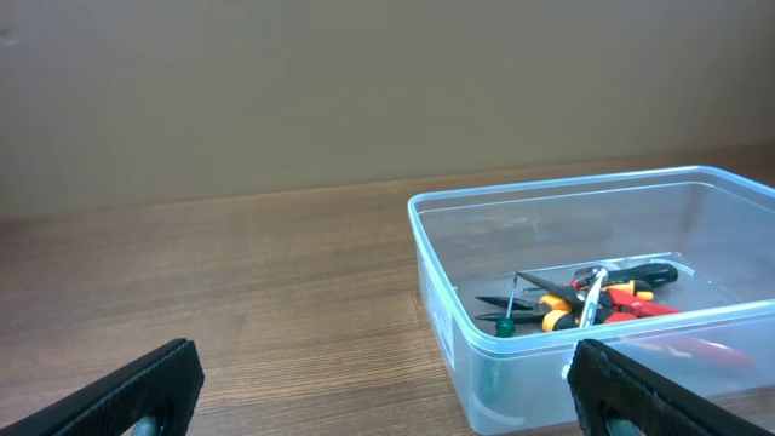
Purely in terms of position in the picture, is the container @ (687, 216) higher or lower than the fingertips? Higher.
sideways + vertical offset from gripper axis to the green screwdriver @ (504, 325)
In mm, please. 93 mm right; 142 mm down.
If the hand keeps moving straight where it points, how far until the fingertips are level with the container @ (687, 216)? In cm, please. 28.7 cm.
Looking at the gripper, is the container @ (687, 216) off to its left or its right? Right.
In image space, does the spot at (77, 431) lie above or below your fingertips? Below.
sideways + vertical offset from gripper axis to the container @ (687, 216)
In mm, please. 303 mm right; 99 mm down.
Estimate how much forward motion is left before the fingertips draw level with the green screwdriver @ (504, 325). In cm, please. 17.5 cm.
